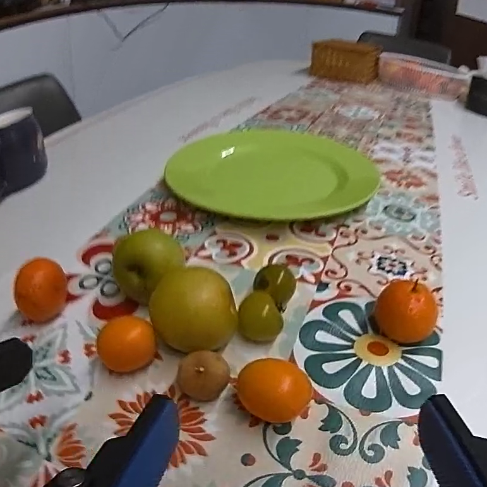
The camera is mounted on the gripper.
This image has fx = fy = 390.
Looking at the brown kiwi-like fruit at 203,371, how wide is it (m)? Around 0.026 metres across.
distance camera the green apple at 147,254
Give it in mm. 222 millimetres or so.
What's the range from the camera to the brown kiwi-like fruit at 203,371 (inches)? Looks like 7.2 inches.
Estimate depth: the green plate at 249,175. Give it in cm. Approximately 39.1 centimetres.
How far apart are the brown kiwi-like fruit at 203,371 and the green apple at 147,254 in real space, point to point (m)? approx 0.085 metres
